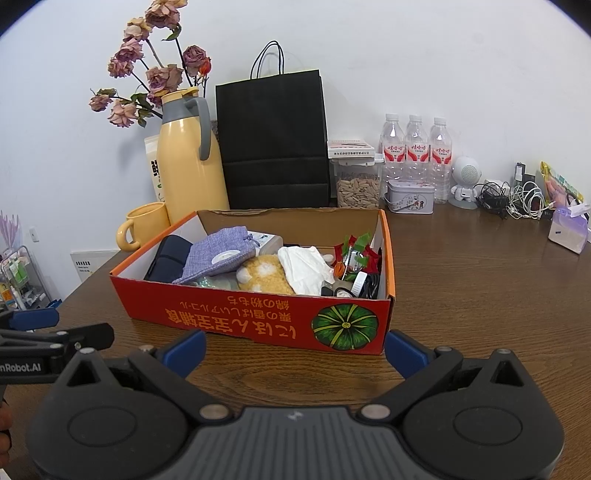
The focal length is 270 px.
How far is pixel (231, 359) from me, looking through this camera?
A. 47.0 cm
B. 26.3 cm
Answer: B
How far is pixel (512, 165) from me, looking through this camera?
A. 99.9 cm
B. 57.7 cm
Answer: B
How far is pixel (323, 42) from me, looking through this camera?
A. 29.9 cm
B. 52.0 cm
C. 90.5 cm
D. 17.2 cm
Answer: B
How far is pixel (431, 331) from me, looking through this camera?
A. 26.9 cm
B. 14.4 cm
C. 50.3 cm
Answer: A
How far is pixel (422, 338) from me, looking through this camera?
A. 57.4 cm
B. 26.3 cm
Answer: B
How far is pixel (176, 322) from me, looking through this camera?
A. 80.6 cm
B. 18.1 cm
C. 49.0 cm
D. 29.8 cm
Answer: D
